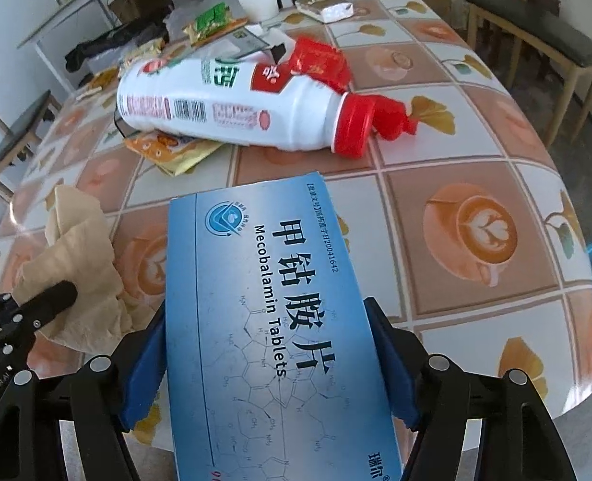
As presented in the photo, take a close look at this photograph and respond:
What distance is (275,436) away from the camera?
0.241 ft

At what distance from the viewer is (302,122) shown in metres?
0.161

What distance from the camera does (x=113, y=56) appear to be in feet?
3.052

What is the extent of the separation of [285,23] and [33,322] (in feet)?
1.512

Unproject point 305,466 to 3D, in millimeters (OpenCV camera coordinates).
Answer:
(4, 67, 68)

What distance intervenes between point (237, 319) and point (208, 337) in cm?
1.2

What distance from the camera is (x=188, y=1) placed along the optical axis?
1014 mm

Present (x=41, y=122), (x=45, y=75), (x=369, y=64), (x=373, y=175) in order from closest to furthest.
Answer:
1. (x=373, y=175)
2. (x=369, y=64)
3. (x=41, y=122)
4. (x=45, y=75)

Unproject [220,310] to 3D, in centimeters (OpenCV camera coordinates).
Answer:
(-2.5, 2.4, 9.5)

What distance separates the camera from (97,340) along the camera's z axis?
144 millimetres

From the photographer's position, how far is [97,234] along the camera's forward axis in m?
0.162

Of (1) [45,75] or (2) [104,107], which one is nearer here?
(2) [104,107]

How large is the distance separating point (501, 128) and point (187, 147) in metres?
0.249

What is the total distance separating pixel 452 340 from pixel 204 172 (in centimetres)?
19.4

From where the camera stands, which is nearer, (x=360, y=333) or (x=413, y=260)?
(x=360, y=333)

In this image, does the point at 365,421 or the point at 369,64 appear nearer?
the point at 365,421

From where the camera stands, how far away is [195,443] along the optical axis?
0.071m

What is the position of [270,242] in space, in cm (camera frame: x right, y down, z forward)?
(-0.9, 0.1, 10.9)

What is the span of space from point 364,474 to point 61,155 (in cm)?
46.7

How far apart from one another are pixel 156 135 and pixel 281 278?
0.194 meters

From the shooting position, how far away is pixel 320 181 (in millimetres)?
124

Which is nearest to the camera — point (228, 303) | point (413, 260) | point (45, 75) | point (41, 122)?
point (228, 303)

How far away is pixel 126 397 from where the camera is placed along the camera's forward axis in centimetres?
6.1
